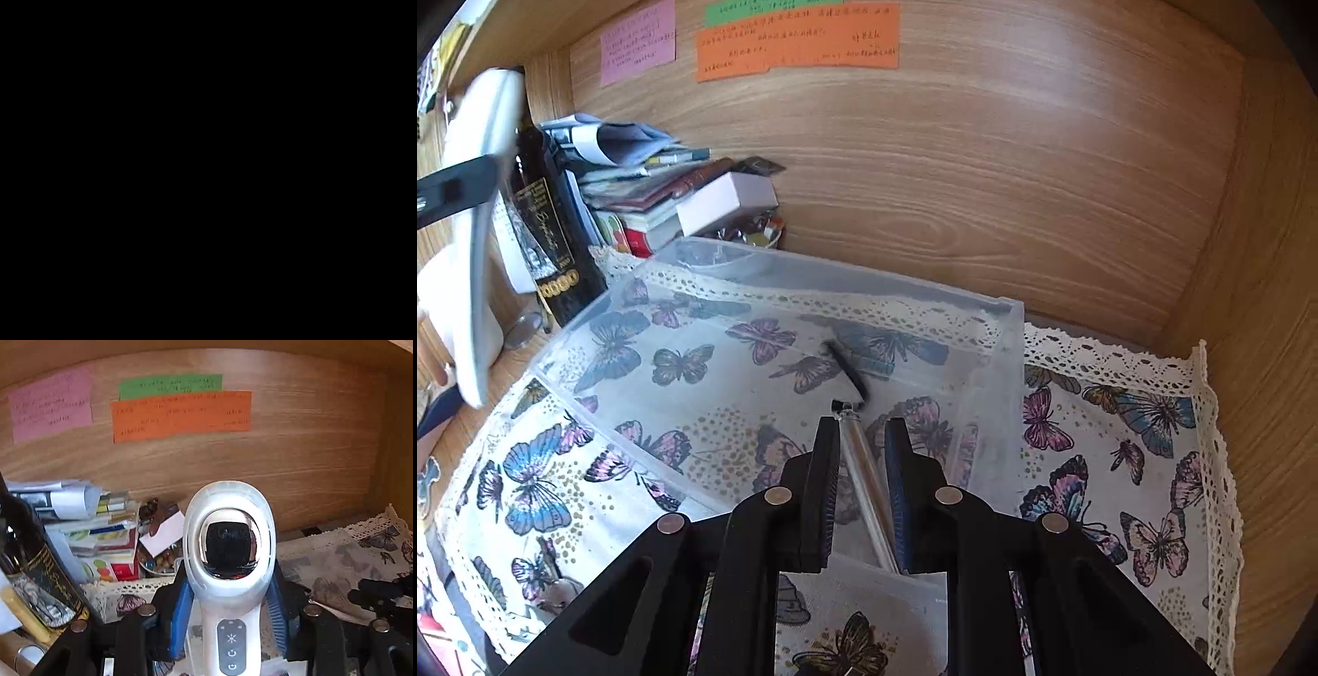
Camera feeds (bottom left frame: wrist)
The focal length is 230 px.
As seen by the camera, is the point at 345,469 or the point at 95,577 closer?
the point at 95,577

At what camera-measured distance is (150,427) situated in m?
0.318

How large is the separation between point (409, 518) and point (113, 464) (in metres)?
0.567

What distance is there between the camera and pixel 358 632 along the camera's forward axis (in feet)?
0.197

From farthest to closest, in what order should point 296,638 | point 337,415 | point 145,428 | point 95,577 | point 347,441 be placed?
1. point 347,441
2. point 337,415
3. point 145,428
4. point 95,577
5. point 296,638

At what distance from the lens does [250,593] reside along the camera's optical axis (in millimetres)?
98

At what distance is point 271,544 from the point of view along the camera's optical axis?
0.323ft

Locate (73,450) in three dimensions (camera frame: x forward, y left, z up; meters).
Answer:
(0.306, 0.205, 0.086)

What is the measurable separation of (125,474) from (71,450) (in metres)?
0.098

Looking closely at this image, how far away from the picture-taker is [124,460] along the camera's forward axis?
334mm

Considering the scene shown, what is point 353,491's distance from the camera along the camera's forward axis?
0.457 m

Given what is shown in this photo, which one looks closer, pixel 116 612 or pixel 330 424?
pixel 116 612

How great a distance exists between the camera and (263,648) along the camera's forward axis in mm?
243

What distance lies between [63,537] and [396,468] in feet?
1.931

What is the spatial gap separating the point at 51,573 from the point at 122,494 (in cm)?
17.8

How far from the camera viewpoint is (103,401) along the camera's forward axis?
28.1 cm

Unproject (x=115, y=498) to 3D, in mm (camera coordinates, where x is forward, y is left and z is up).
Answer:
(328, 136, 14)

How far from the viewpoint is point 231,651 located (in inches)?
3.79

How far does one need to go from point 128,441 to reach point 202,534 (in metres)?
0.273

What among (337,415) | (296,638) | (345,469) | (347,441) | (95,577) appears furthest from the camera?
(345,469)

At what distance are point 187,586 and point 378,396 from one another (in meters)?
0.513

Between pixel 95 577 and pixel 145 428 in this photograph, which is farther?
pixel 145 428

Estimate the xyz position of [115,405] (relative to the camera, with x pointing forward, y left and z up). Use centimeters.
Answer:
(28.8, 13.2, 14.3)
